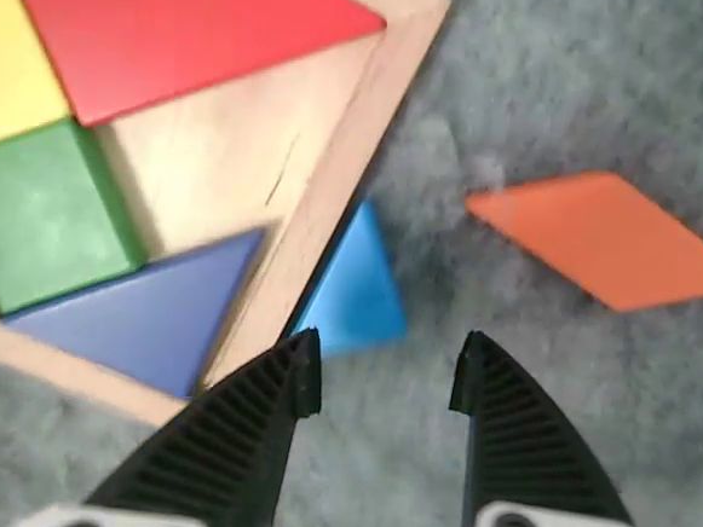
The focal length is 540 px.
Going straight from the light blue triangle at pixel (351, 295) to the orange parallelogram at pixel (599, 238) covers 6.1 cm.
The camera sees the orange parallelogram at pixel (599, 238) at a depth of 12.9 cm.
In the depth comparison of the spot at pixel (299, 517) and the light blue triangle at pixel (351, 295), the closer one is the light blue triangle at pixel (351, 295).
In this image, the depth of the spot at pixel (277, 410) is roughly 10.3 cm.
